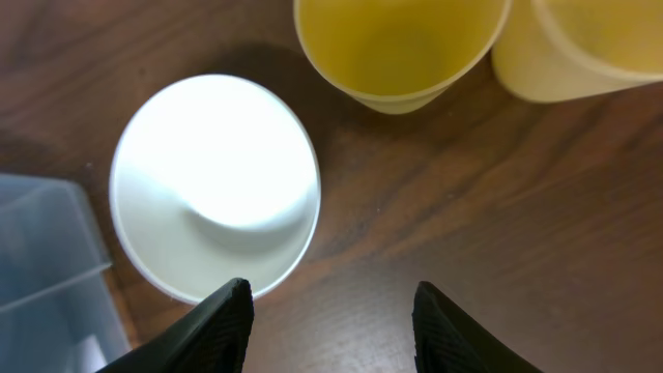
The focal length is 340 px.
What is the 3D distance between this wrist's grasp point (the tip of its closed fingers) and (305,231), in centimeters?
9.5

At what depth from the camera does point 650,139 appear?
176 mm

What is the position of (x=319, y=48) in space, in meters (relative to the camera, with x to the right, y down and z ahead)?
(-0.004, -0.059, 0.145)

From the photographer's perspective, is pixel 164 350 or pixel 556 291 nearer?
pixel 164 350

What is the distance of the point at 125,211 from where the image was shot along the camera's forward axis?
0.608 feet

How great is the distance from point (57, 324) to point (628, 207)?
359 millimetres

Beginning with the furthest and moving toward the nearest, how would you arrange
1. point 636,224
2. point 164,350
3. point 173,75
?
point 173,75 → point 636,224 → point 164,350

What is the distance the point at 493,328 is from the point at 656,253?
0.092m

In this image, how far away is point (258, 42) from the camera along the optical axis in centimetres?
21.8

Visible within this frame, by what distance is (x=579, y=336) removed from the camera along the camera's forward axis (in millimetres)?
184

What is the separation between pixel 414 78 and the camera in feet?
0.647

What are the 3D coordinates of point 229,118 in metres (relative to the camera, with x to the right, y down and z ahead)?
(-0.061, -0.041, 0.208)

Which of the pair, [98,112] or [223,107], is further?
[98,112]

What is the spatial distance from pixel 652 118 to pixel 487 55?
3.54 inches

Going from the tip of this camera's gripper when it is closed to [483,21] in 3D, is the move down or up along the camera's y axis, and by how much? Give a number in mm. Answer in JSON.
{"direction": "up", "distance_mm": 100}

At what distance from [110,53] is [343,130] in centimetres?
18.2

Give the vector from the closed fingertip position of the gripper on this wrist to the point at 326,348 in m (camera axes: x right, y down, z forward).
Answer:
(-0.001, 0.069, 0.117)

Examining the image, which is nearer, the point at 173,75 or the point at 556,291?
the point at 556,291

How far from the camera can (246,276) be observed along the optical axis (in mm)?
201

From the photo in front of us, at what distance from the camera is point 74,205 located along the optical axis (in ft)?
0.766

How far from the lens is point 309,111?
21.2 centimetres

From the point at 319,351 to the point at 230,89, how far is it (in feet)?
0.550

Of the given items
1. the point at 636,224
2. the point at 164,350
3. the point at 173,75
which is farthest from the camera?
the point at 173,75

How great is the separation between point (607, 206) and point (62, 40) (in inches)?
14.85

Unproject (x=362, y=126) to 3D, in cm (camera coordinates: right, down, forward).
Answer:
(2.0, -3.5, 20.5)

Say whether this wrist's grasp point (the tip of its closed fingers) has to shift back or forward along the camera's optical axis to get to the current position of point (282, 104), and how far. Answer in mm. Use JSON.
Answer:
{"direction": "forward", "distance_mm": 72}

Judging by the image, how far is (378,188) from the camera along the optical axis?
20.4 centimetres
